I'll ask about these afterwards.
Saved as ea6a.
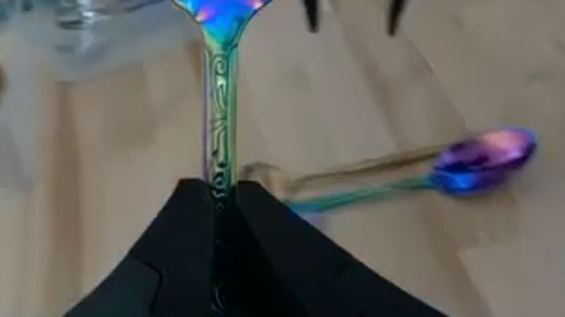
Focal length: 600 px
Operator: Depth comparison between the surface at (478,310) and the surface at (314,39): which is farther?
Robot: surface at (314,39)
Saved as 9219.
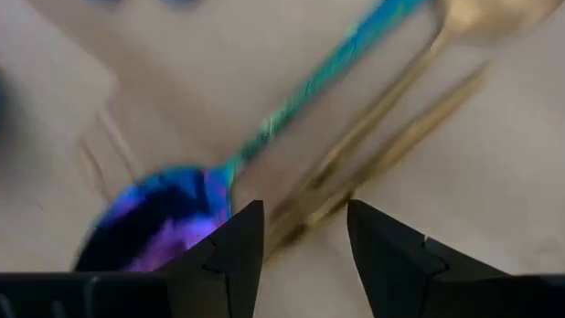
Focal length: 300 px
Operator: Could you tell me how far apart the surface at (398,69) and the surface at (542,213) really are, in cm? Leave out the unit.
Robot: 7.8
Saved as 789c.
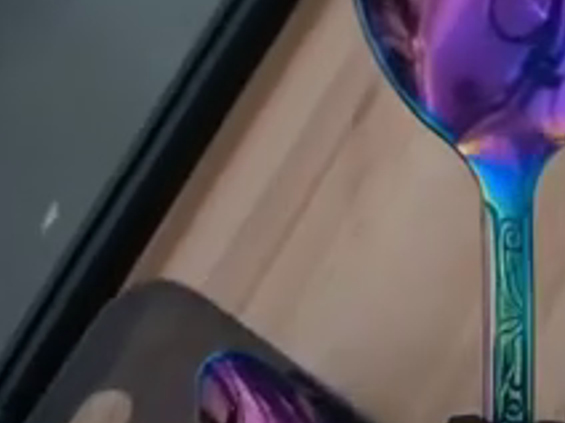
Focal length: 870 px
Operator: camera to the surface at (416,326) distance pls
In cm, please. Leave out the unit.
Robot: 29.3
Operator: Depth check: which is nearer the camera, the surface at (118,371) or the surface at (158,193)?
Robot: surface at (118,371)
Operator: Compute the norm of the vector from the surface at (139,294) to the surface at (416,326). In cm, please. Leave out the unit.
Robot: 9.4
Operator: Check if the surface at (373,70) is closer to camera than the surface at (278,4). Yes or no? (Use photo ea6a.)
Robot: yes
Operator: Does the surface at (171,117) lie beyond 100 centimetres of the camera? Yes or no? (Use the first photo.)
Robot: no
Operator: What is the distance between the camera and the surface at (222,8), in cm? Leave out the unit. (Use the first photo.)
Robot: 11.2
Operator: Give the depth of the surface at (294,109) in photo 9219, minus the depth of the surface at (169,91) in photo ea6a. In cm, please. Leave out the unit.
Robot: -42.0
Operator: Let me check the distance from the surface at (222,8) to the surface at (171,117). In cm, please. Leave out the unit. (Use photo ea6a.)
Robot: 41.1
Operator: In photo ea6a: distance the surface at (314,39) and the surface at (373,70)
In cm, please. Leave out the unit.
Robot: 6.9
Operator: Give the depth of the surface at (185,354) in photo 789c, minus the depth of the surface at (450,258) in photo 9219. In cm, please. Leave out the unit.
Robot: 20.1
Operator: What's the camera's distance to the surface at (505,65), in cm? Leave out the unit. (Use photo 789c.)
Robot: 10.2
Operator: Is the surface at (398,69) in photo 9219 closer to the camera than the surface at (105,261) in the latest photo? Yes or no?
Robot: yes
